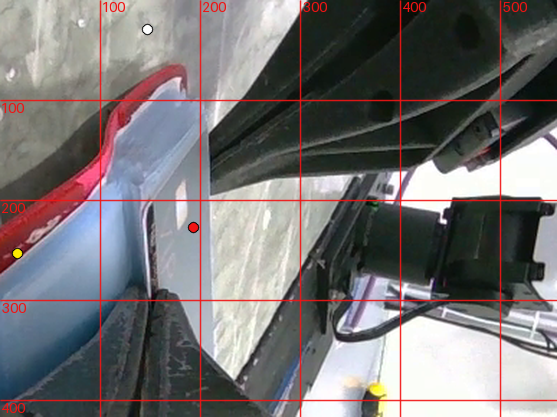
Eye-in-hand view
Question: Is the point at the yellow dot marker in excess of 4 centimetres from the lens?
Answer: Yes.

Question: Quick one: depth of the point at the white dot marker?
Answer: Approx. 18.4 centimetres.

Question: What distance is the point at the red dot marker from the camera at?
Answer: Approx. 16.0 centimetres.

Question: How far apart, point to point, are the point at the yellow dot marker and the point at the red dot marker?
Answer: Approx. 5.9 centimetres.

